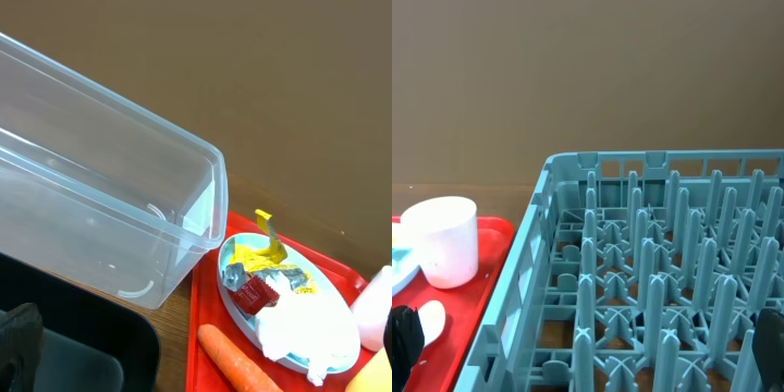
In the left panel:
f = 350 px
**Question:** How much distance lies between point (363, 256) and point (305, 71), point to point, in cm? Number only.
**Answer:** 34.4

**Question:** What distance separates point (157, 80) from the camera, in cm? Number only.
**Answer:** 56.7

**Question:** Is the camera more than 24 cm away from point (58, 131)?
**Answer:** yes

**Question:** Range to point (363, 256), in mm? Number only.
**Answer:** 627

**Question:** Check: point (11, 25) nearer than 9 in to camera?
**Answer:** no

